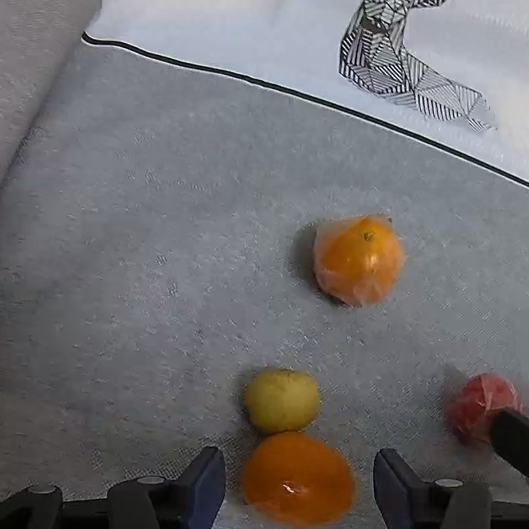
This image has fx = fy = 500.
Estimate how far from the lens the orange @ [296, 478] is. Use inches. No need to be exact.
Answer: 6 in
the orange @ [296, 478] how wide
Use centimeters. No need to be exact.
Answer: 4 cm
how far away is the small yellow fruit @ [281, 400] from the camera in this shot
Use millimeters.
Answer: 186 mm
